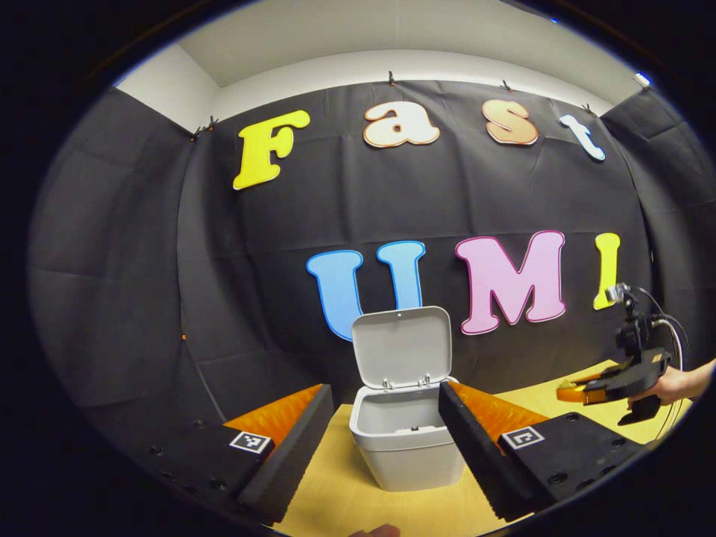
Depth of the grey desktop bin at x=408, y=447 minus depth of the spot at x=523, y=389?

-32.7 centimeters.

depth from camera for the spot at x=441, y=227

61.9 centimeters.

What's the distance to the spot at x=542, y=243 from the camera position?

54.1 centimeters.

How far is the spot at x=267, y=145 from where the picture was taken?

69.5 centimeters.

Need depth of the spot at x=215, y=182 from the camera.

72.0 centimeters.

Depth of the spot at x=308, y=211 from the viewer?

68.0 centimeters.

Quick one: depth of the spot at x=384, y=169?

64.8 centimeters.

